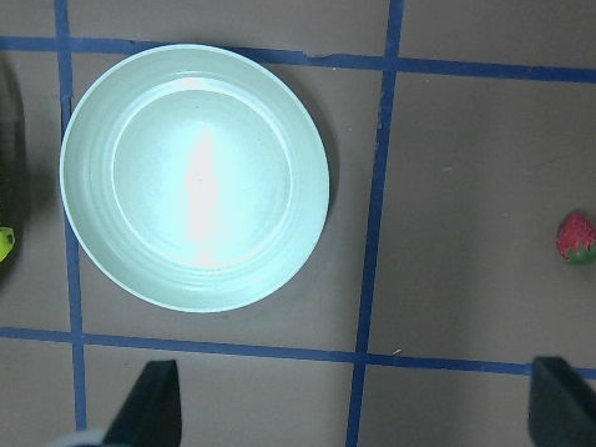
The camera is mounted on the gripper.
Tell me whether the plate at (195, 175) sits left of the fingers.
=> Yes
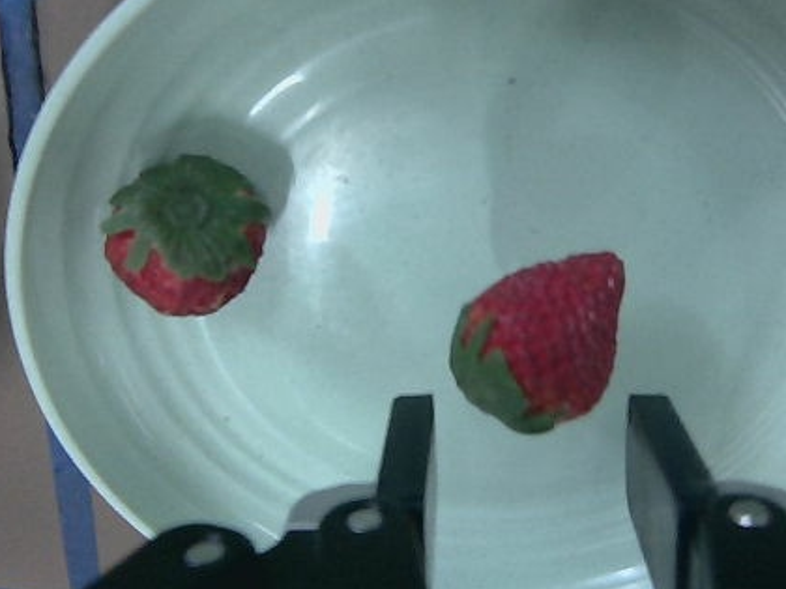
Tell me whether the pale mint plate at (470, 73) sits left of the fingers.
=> Yes
